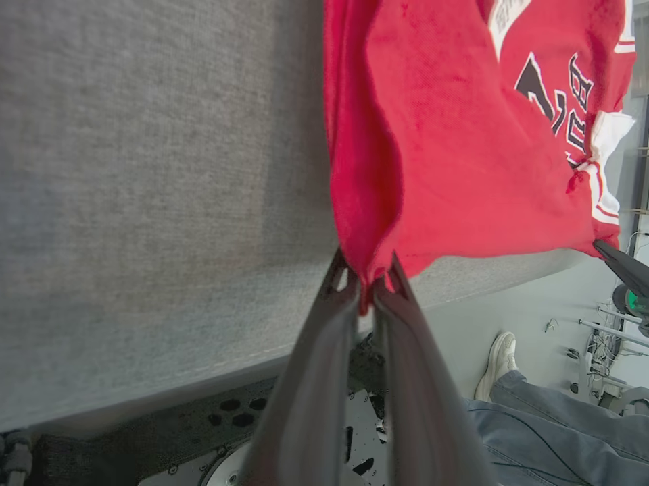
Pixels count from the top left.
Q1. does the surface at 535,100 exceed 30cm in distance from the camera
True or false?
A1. false

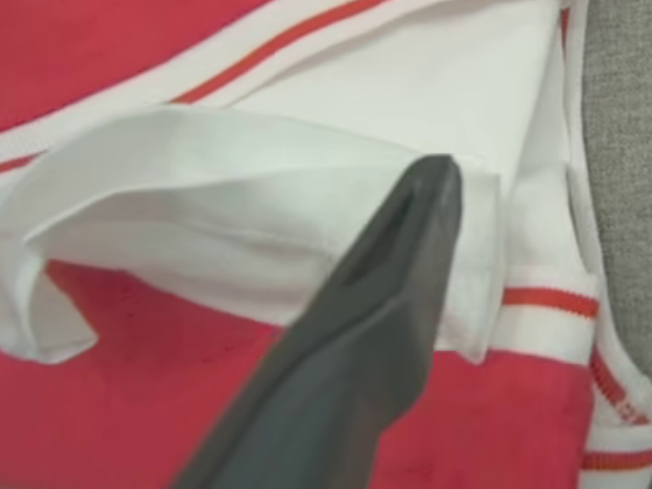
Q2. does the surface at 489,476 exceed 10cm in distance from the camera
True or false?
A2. true

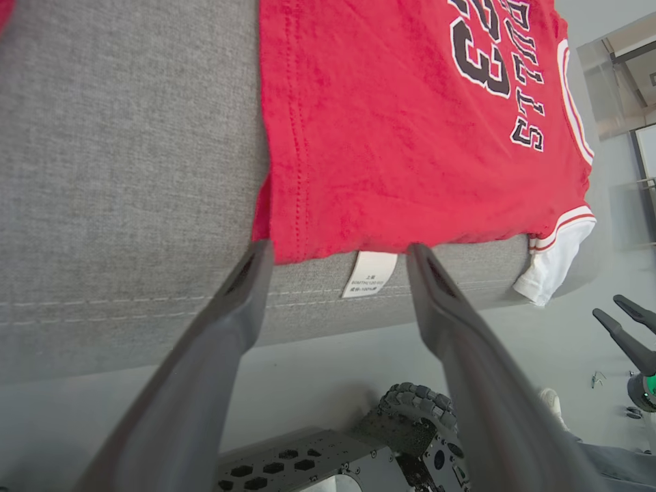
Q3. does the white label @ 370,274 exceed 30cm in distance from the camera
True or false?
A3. false

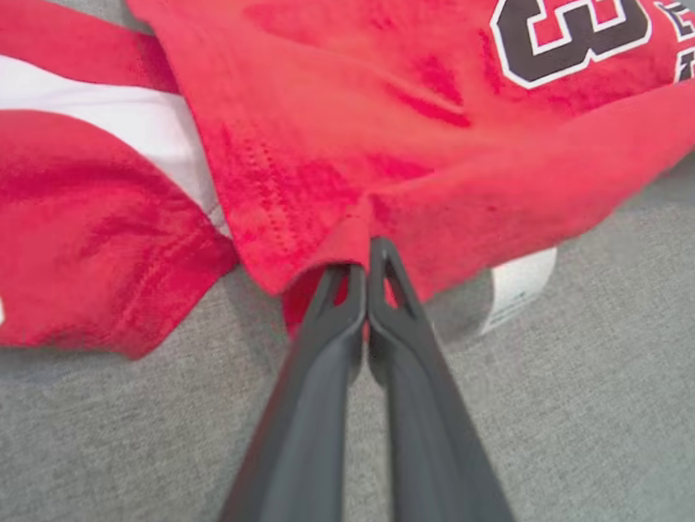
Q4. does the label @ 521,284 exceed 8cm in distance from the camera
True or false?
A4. true

